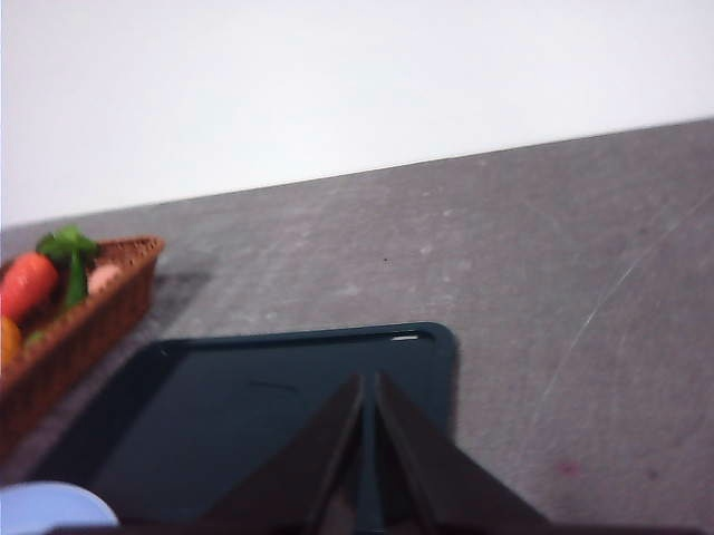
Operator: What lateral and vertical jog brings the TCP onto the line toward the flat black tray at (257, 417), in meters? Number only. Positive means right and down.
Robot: [-0.071, +0.138]
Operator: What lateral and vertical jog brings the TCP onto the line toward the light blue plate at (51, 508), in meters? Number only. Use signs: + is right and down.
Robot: [-0.177, +0.157]
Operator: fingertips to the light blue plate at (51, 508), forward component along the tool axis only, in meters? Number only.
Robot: 0.109
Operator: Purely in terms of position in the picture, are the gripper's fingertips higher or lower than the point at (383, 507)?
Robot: higher
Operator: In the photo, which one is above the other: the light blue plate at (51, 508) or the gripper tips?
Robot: the gripper tips
